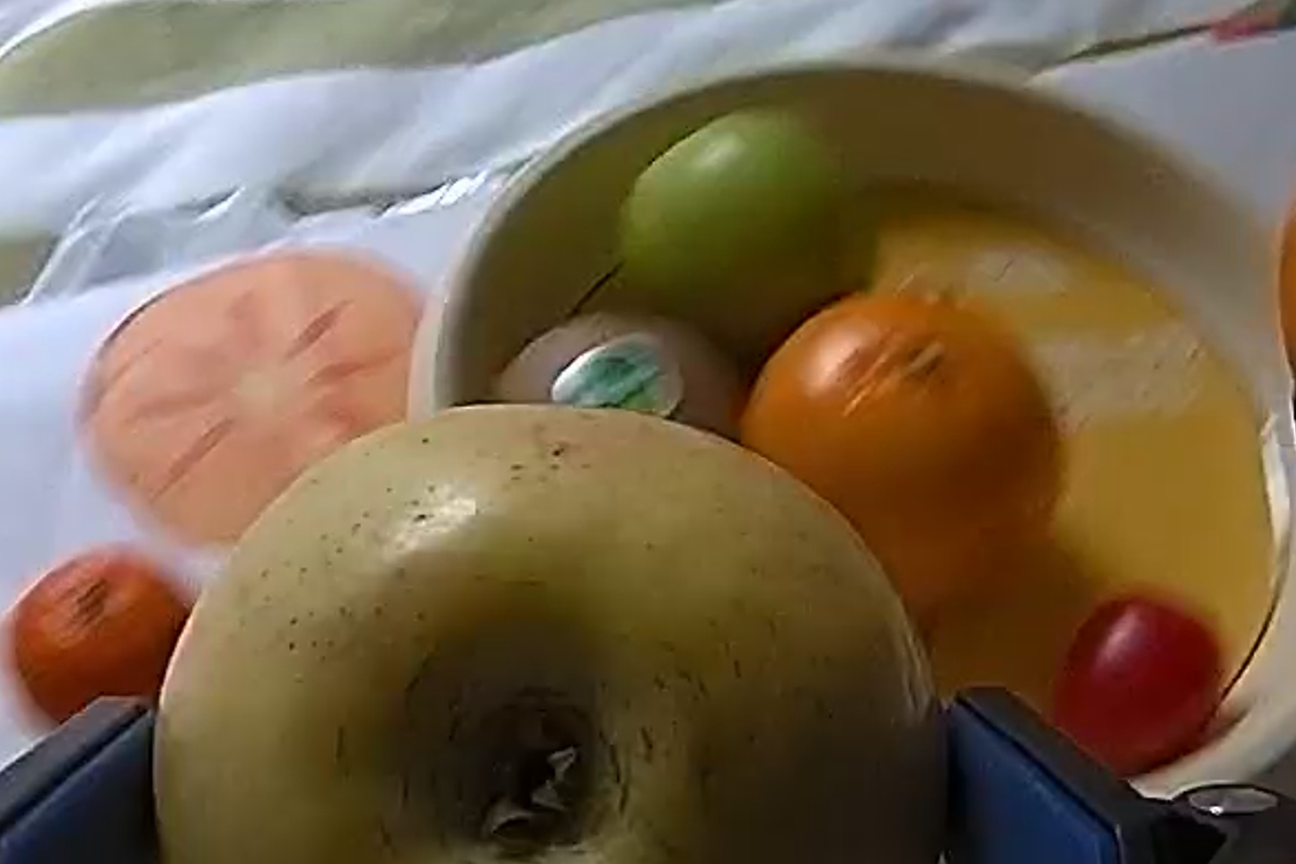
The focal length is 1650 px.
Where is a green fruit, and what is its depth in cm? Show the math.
Position in the image: (748, 228)
Edge pixels: (637, 303), (841, 166)
Span in pixels = √((841 - 637)² + (303 - 166)²) = 246 px
Actual span ≈ 4.9 cm
Distance = focal length × actual span / span in pixels = 1650 × 4.9 / 246 = 32.9 cm
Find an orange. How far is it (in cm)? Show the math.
Position in the image: (907, 407)
Edge pixels: (810, 318), (1029, 546)
Span in pixels = √((1029 - 810)² + (546 - 318)²) = 316 px
Actual span ≈ 5.8 cm
Distance = focal length × actual span / span in pixels = 1650 × 5.8 / 316 = 30.3 cm
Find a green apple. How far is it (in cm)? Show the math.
Position in the image: (551, 776)
Edge pixels: (155, 784), (943, 784)
Span in pixels = 943 - 155 = 788 px
Actual span ≈ 6.2 cm
Distance = focal length × actual span / span in pixels = 1650 × 6.2 / 788 = 13.0 cm
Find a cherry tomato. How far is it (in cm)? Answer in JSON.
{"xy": [1140, 677], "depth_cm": 27.4}
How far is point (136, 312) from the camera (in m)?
0.375
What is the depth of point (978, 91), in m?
0.377
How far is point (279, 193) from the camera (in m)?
0.655
